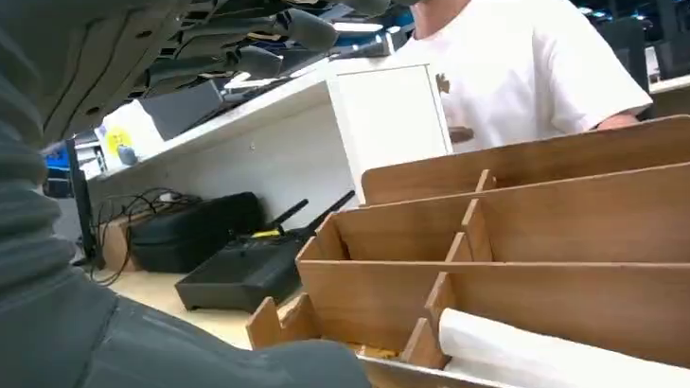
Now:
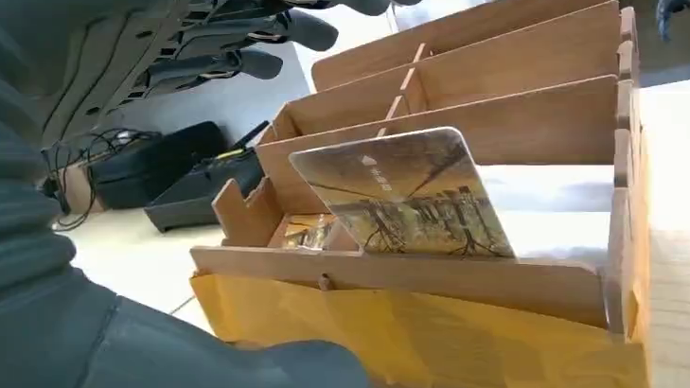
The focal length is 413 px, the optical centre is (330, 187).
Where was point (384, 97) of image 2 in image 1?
[442, 223]
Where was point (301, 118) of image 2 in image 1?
[347, 231]
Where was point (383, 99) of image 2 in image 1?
[441, 226]
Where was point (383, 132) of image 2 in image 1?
[443, 276]
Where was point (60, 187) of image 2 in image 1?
[98, 241]
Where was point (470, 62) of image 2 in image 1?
[543, 202]
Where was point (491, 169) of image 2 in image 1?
[577, 353]
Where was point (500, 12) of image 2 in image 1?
[579, 149]
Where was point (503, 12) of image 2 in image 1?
[583, 149]
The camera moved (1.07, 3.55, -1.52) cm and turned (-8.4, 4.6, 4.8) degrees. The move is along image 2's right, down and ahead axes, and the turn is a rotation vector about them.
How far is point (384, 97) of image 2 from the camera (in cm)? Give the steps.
In image 1: (442, 223)
Lens distortion: small
Without the rotation = (442, 223) rotated by (8.4, -4.6, -4.8) degrees = (407, 154)
Shift in y = 154 - 97 = 57 px
Pixels from centre = 154 - 187 = -33 px
Depth = (focal length * move down - pixels from centre * move ahead) / shift = (413 * 3.55 - (-33) * (-1.52)) / 57 = (1466.15 - 50.16) / 57 = 1415.99 / 57 = 24.8 cm
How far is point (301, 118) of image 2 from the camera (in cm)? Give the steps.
In image 1: (347, 231)
Lens distortion: small
Without the rotation = (347, 231) rotated by (8.4, -4.6, -4.8) degrees = (315, 170)
Shift in y = 170 - 118 = 52 px
Pixels from centre = 170 - 187 = -17 px
Depth = (focal length * move down - pixels from centre * move ahead) / shift = (413 * 3.55 - (-17) * (-1.52)) / 52 = (1466.15 - 25.84) / 52 = 1440.31 / 52 = 27.7 cm
